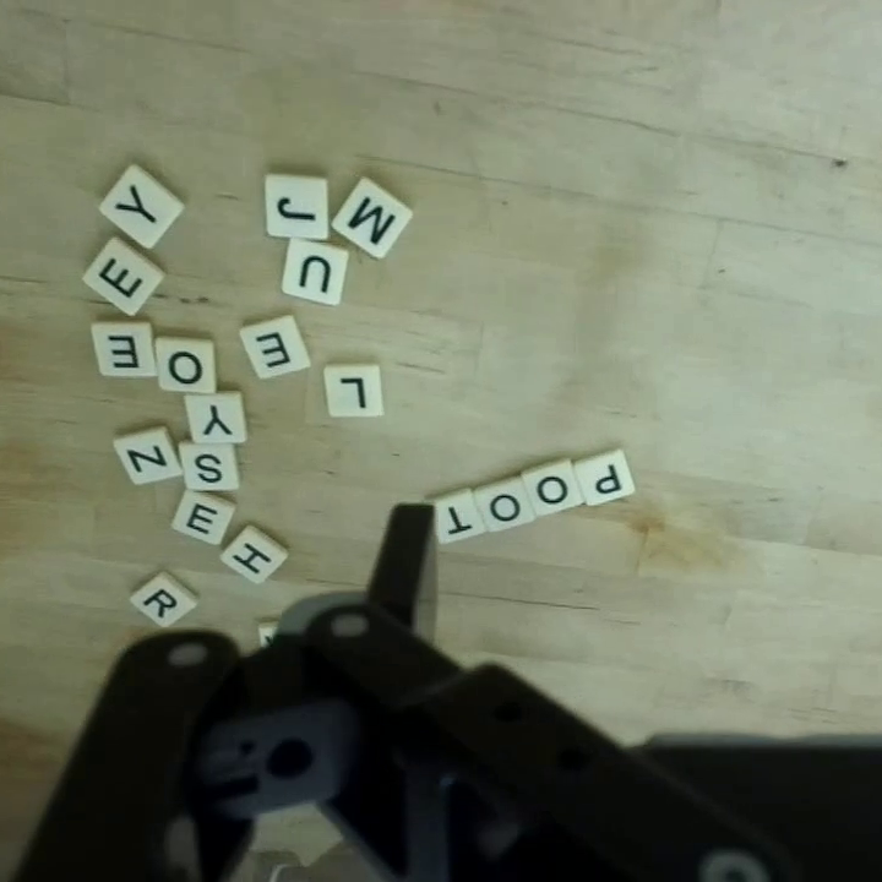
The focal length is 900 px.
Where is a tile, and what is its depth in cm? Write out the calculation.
Location: (140, 206)
Edge pixels: (123, 230), (160, 183)
Size in the image = sqrt((160 - 123)**2 + (230 - 183)**2) = 60 px
True size ~ 1.9 cm
Distance from the camera = focal length * true size / size in the image = 900 * 1.9 / 60 = 28.5 cm
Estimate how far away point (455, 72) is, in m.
0.26
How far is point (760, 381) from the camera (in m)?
0.31
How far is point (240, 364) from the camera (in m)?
0.30
